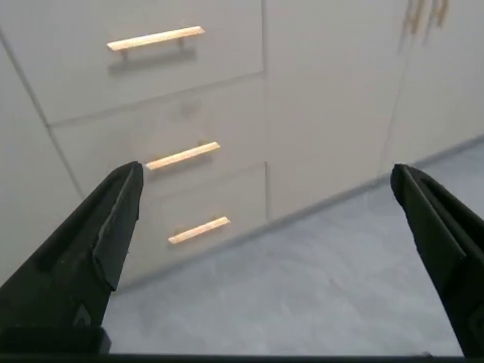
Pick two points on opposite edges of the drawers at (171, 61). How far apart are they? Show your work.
Physical size ≈ 40.8 cm
Endpoints: (20, 61), (262, 61)
Size in pixels = 262 - 20 = 242 px
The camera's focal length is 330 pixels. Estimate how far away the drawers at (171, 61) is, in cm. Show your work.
Distance from the camera = focal length · physical size / size in pixels = 330 · 40.8 / 242 = 55.6 cm
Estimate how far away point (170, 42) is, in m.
0.55
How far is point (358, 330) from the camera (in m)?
0.79
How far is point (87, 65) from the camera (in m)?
0.51
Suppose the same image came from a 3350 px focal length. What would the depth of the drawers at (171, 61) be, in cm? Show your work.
Distance from the camera = focal length · physical size / size in pixels = 3350 · 40.8 / 242 = 564.8 cm
